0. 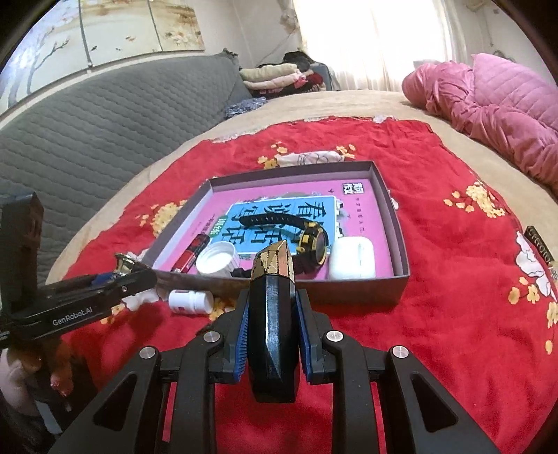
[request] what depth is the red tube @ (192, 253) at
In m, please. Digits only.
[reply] 0.267
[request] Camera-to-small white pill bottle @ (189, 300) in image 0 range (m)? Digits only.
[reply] 0.208
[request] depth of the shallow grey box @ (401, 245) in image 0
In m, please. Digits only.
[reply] 0.176
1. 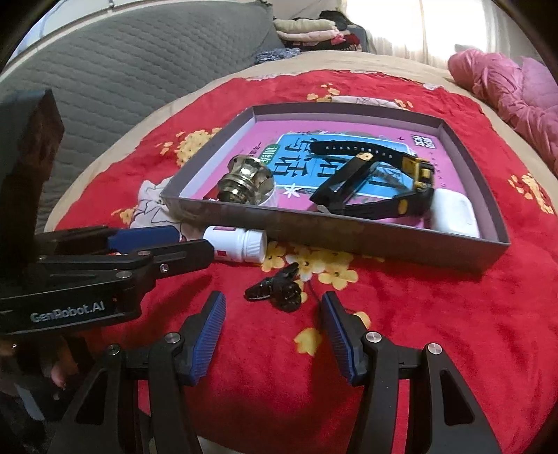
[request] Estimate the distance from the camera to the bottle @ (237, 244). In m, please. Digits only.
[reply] 0.155
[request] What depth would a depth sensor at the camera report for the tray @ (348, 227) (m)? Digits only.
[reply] 0.131
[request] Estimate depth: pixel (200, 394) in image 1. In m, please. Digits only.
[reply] 0.103
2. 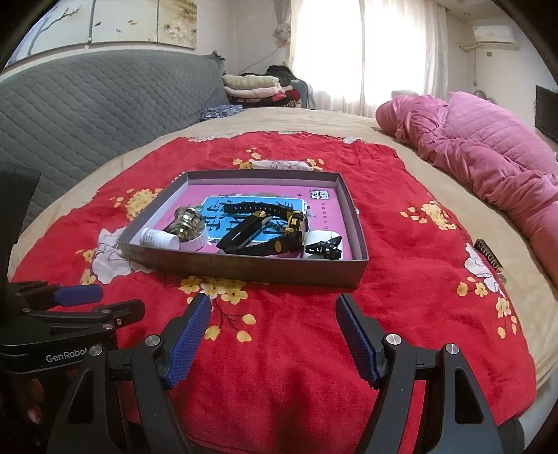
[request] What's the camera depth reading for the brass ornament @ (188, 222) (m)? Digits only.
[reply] 0.246
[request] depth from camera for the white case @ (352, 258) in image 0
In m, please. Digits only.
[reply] 0.186
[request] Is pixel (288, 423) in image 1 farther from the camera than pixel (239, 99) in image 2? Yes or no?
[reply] no
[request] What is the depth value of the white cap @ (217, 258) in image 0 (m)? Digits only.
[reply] 0.249
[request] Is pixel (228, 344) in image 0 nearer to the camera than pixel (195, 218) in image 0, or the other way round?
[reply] pixel (228, 344) in image 0
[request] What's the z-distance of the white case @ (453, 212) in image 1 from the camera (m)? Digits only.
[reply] 0.119
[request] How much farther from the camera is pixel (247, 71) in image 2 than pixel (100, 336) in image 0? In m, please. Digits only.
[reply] 1.862
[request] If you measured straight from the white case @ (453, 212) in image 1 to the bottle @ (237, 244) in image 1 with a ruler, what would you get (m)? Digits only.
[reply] 0.166
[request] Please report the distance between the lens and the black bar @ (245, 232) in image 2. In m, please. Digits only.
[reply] 0.255
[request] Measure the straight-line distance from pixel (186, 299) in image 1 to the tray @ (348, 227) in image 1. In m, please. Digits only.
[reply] 0.126
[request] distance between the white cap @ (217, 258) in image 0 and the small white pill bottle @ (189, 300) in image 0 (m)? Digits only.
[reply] 0.062
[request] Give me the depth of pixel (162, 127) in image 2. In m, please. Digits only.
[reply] 0.952
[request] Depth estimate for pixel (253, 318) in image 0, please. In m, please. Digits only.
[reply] 0.097
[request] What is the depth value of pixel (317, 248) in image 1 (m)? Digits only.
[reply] 0.163
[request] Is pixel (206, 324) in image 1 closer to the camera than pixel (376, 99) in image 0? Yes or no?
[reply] yes
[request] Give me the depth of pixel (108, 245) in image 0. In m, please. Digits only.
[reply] 0.351
